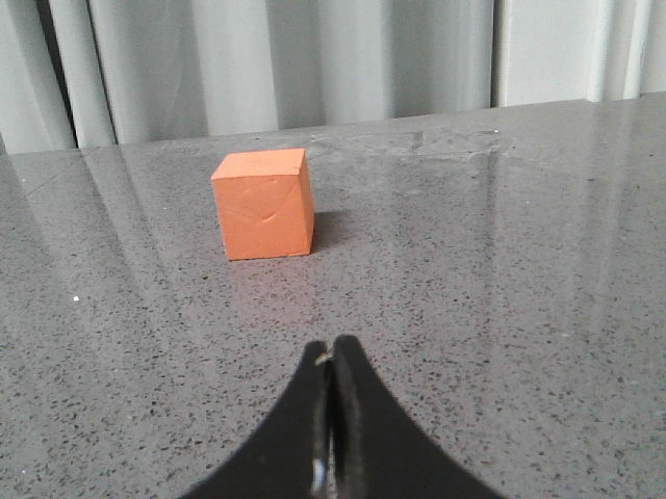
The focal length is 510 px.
The gripper's remaining advance to be level with the orange cube is 9 inches.
Relative to the end effector, the orange cube falls on the left.
